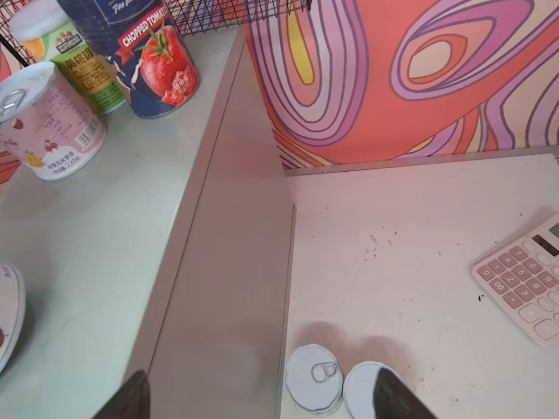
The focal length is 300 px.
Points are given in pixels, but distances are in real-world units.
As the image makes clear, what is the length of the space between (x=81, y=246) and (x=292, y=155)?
0.524 m

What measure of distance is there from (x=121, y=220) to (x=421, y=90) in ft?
1.726

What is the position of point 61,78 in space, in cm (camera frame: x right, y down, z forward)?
(-18.2, -10.2, 23.8)

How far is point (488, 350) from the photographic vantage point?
0.418 m

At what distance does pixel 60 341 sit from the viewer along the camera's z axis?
0.536 ft

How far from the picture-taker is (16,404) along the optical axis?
0.148m

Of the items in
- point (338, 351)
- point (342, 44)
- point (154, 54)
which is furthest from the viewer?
point (342, 44)

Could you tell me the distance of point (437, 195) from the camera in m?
0.564

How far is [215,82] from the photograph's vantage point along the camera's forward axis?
27.7 centimetres

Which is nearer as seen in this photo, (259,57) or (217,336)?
(217,336)

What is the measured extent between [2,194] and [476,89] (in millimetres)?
669

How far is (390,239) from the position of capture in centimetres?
53.7

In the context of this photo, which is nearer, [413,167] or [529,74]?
[529,74]

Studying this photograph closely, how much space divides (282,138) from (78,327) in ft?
1.765

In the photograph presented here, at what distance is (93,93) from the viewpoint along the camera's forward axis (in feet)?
0.936

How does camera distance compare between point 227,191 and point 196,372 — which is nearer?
point 196,372

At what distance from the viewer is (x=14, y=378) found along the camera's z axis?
15.7cm

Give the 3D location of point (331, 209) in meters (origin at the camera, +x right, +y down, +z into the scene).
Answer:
(0.100, 0.001, 0.599)

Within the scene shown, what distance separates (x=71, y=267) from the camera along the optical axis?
0.194 m

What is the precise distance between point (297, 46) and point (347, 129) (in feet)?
0.604

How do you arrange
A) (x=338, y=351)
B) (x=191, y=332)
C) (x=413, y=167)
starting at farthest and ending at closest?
(x=413, y=167), (x=338, y=351), (x=191, y=332)

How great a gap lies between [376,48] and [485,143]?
289 millimetres

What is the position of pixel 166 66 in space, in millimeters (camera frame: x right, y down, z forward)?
(-95, -111, 245)
